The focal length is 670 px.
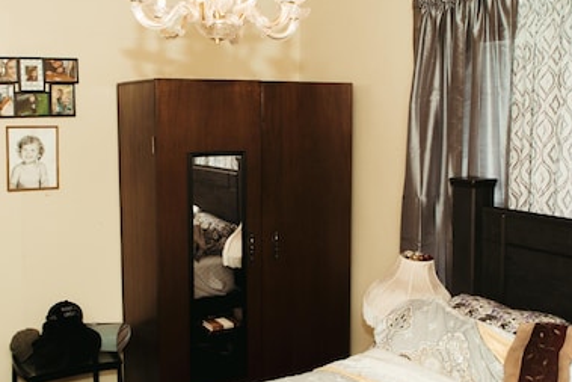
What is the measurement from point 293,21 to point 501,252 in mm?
1675

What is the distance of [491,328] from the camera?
269 centimetres

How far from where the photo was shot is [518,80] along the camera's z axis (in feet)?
9.88

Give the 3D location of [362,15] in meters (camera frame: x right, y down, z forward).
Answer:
(0.46, -1.05, 3.98)

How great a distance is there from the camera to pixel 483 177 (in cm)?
319

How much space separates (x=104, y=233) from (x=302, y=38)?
1.85 metres

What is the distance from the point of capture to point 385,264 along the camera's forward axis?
3953 millimetres

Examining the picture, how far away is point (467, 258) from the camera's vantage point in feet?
10.4

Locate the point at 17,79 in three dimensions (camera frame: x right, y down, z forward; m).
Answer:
(-1.51, -0.63, 3.69)

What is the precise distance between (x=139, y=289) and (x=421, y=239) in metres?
1.61

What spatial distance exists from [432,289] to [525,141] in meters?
0.80

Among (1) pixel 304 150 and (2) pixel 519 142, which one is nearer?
(2) pixel 519 142

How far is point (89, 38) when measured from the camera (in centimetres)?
388

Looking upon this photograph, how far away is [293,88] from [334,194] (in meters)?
0.68

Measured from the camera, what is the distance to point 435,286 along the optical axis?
321 cm

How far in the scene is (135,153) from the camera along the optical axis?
3.73m

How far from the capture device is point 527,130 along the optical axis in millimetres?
2987

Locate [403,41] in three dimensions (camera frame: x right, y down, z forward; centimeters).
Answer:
(65, -83, 370)

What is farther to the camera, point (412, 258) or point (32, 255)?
point (32, 255)

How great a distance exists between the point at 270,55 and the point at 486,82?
1788mm

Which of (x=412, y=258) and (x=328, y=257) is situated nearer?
(x=412, y=258)
